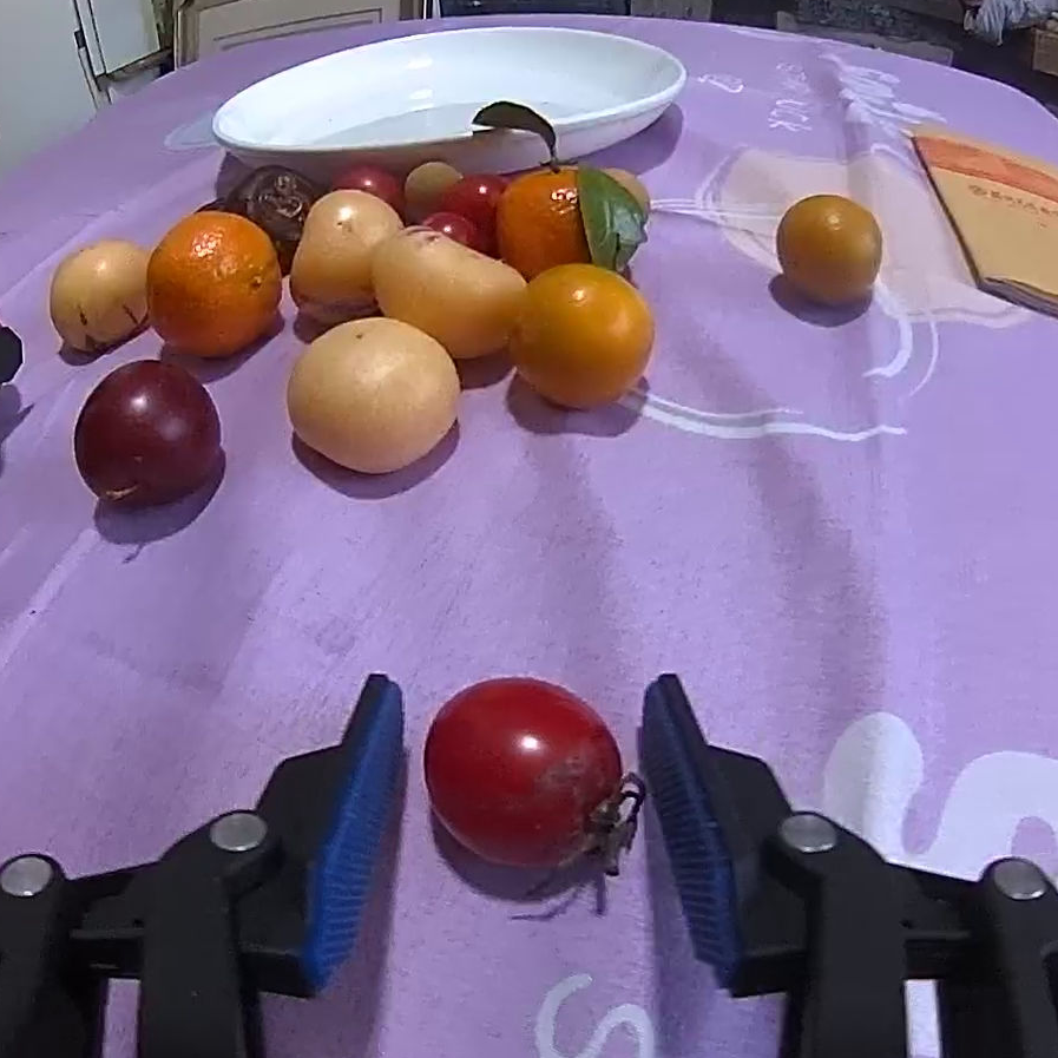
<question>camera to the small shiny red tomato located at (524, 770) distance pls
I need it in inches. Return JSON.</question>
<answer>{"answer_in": 4.1}</answer>
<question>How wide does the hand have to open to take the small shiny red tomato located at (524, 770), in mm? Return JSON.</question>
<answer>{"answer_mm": 33}</answer>
